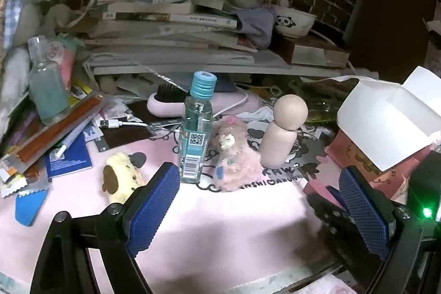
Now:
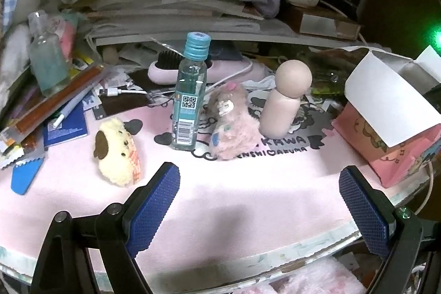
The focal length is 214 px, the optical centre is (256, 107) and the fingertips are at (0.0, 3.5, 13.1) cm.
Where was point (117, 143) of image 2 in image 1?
[126, 178]
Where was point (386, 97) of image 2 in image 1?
[376, 123]
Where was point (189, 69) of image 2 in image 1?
[195, 107]
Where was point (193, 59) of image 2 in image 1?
[200, 98]
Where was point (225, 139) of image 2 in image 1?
[230, 172]
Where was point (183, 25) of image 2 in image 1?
[181, 58]
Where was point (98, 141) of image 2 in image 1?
[107, 176]
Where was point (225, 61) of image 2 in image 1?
[221, 93]
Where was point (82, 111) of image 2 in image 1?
[84, 142]
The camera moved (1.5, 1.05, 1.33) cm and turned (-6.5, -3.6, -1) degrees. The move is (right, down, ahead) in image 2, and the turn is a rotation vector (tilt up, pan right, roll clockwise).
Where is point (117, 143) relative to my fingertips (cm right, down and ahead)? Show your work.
Match in image 1: (126, 178)
Lens distortion: noticeable, but triangulation still works here
With the camera's turn undone = (126, 178) rotated by (6.5, 3.6, 1) degrees = (146, 148)
Parallax in x = 146 - 117 = 29 px
Pixels from centre = 146 - 256 = -110 px
Depth = (focal length * move right - pixels from centre * move ahead) / parallax = (214 * 1.5 - (-110) * 1.33) / 29 = (321 - (-146.3)) / 29 = 467.3 / 29 = 16.1 cm
Right of the camera ~ -12.6 cm
Down from the camera ~ 3.3 cm
From the fingertips = (right, down, depth) - fingertips = (-12.6, 3.3, 16.1) - (0.0, 3.5, 13.1) = (-12.6, -0.2, 3.0) cm
If I closed now, would that point be between the fingertips? no
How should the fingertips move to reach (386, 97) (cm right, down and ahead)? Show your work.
Match in image 1: (376, 123)
Lens distortion: too large to triangulate
Estimated depth ~ 21.7 cm
Right of the camera ~ 15.1 cm
Down from the camera ~ -1.1 cm
From the fingertips = (right, down, depth) - fingertips = (15.1, -1.1, 21.7) - (0.0, 3.5, 13.1) = (15.1, -4.6, 8.6) cm
If I closed now, would that point be between the fingertips? no
